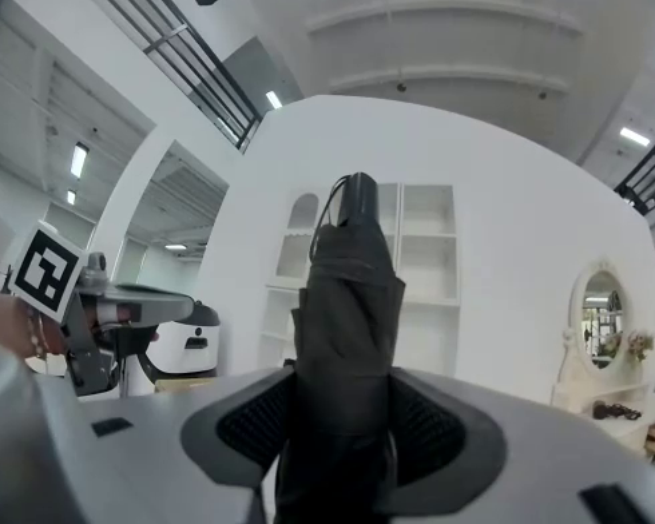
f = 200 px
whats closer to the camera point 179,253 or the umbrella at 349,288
the umbrella at 349,288
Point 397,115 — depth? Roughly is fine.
about 154 centimeters
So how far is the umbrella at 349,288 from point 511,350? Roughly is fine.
about 119 centimeters
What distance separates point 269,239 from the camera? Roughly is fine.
about 153 centimeters
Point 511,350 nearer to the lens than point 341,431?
no
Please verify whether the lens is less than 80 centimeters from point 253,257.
no
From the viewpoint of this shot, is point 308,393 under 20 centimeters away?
yes
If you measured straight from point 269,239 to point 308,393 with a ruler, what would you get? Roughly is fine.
about 152 centimeters
